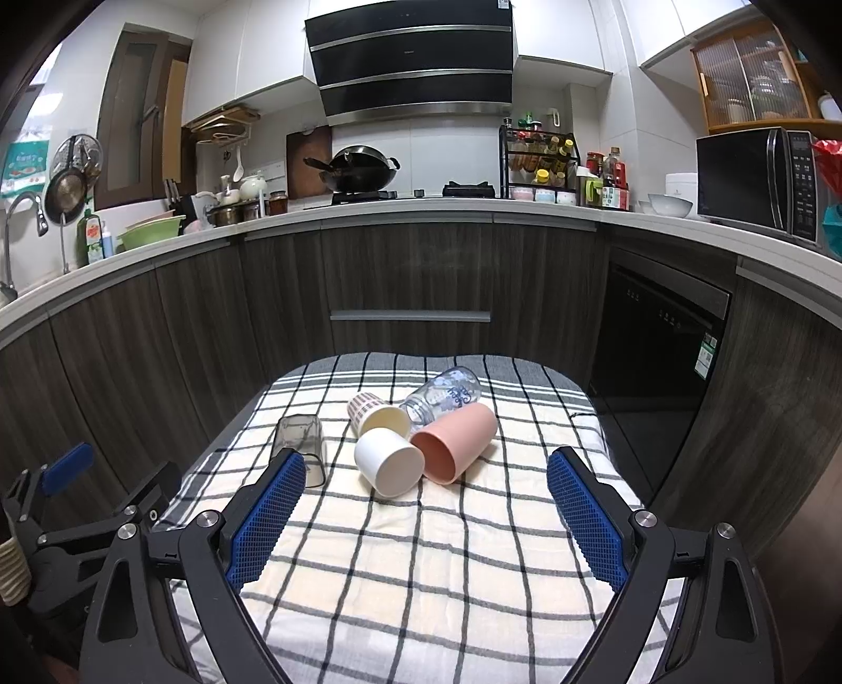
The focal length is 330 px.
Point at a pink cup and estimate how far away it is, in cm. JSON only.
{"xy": [455, 441], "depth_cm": 35.3}
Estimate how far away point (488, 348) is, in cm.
116.0
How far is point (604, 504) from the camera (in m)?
0.076
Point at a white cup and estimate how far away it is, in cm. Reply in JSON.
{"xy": [388, 462], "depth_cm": 33.2}
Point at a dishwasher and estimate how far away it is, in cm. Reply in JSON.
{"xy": [658, 337], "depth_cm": 64.2}
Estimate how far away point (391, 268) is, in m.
1.073
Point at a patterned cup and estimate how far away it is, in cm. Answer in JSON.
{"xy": [375, 413], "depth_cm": 39.9}
